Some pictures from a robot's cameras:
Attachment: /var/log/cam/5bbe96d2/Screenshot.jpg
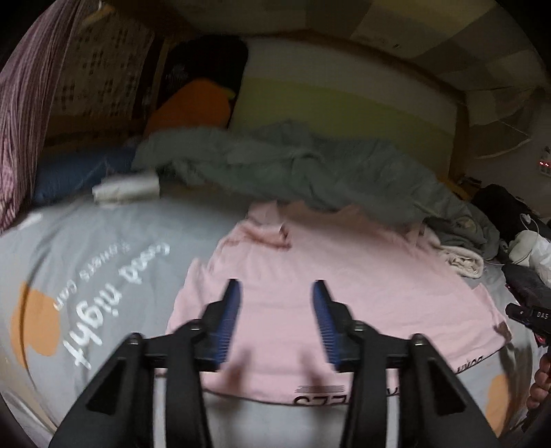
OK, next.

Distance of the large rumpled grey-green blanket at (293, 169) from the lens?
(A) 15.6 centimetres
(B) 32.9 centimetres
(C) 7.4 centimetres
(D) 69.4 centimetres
D
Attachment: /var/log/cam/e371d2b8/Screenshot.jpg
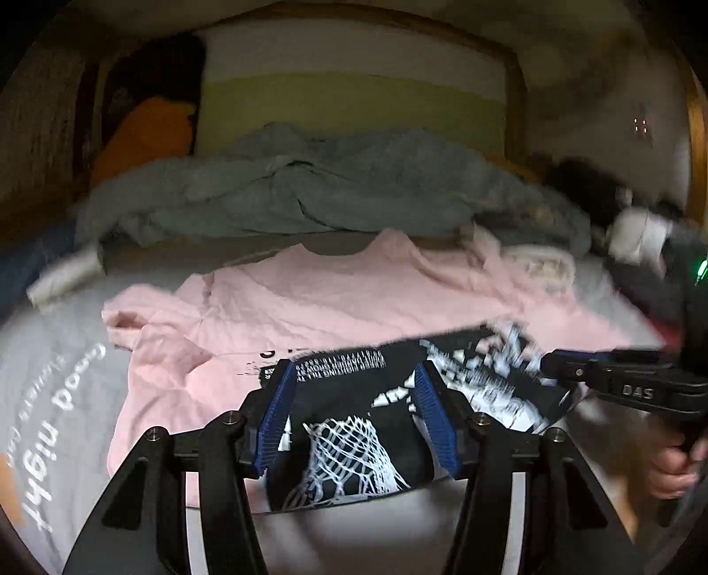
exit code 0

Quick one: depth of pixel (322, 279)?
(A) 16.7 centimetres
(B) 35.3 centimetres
B
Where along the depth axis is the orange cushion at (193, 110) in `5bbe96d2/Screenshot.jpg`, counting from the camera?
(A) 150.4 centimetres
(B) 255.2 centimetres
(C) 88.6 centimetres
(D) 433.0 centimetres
C
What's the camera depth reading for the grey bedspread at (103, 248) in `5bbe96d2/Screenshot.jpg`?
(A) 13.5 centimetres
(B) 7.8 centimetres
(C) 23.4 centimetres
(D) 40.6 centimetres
C
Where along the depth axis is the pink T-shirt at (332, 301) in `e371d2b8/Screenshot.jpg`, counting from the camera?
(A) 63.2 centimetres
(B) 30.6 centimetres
B
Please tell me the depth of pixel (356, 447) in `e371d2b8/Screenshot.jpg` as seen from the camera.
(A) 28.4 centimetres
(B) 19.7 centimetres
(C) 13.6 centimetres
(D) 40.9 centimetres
C
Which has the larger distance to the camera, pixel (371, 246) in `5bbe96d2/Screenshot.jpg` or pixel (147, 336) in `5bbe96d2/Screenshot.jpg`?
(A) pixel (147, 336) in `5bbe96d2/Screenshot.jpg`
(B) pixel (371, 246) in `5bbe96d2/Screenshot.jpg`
B
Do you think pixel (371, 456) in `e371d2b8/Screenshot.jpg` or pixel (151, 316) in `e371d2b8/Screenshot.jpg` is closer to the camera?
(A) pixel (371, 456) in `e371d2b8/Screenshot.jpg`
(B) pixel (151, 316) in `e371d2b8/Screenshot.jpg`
A
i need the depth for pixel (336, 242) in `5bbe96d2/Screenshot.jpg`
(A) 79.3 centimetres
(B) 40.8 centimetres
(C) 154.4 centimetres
B
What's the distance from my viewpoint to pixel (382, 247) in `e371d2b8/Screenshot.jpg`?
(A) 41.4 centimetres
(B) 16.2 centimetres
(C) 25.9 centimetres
A
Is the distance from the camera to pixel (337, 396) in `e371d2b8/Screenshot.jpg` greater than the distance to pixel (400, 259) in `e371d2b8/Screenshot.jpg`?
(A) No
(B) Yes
A
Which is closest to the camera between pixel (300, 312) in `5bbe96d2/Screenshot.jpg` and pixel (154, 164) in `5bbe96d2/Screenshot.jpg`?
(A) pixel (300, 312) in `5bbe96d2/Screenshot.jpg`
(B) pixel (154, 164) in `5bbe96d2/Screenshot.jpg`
A
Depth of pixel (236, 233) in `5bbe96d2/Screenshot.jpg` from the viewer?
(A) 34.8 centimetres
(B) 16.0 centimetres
A
